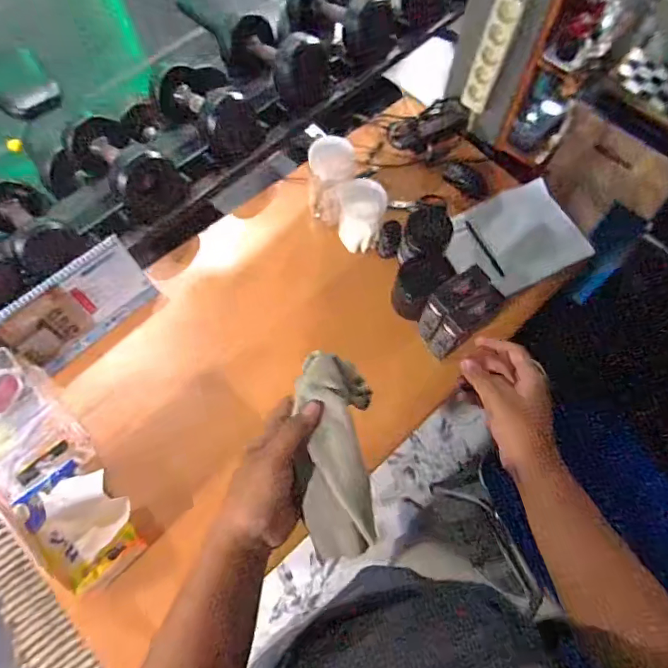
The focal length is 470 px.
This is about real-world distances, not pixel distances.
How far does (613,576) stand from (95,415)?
86.1cm

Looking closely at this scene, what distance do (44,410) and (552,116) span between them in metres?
1.304

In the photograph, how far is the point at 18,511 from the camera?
0.744m

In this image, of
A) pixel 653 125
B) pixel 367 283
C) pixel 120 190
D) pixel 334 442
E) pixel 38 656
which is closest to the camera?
pixel 334 442

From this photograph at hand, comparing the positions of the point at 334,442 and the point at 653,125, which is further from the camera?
the point at 653,125

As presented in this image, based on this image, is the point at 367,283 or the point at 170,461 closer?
the point at 170,461

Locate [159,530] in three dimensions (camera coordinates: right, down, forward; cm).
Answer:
(-29.3, 33.1, 80.0)

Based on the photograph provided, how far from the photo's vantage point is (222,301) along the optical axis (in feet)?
3.521

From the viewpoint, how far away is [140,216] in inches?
38.55

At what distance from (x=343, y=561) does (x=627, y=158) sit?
1689 millimetres

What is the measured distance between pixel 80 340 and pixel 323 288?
50.8 cm

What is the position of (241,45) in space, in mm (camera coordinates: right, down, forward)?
(-231, -727, 1211)

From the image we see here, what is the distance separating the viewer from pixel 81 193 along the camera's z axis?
1.039m

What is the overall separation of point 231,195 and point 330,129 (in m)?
0.325

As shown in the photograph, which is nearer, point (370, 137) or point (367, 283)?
point (367, 283)

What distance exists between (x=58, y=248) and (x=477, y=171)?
3.093 ft

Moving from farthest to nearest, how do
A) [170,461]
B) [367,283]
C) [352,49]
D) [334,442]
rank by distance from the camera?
[352,49] → [367,283] → [170,461] → [334,442]

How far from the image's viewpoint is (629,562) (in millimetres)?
418

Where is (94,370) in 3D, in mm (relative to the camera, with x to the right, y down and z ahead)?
(-457, 71, 919)

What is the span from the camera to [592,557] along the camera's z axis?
16.96 inches

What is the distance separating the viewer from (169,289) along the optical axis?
0.998m

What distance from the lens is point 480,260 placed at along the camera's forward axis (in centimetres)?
104.2

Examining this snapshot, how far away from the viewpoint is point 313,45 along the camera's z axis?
1105 mm
